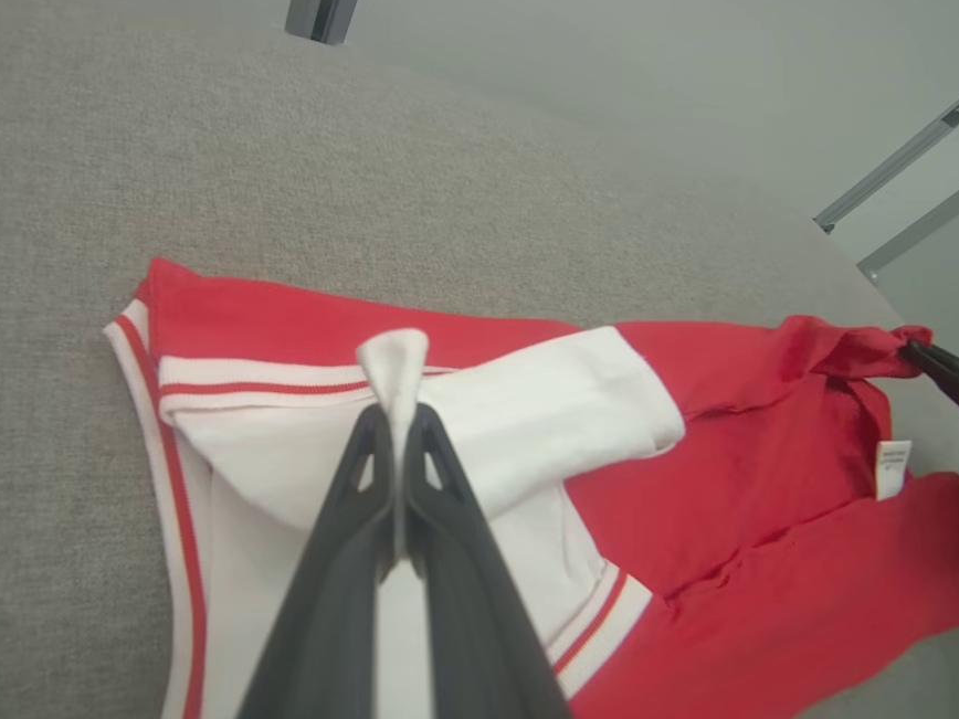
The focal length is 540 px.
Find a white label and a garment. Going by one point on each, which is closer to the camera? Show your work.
White label: at (893, 448), depth ~ 28.5 cm
Garment: at (804, 575), depth ~ 22.3 cm
Comparison: 22.3 < 28.5
Answer: garment
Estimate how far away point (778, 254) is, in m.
0.44
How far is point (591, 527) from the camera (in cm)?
19.4
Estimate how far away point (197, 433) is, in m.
0.15
